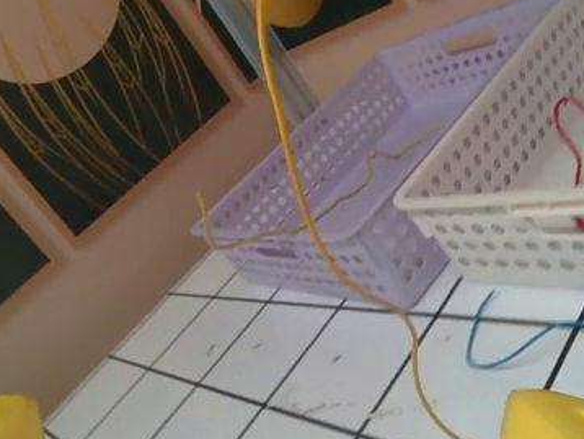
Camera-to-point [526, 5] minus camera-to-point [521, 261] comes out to 20 centimeters.
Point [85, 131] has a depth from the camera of 80 centimeters.
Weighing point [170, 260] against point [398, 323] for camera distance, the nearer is point [398, 323].
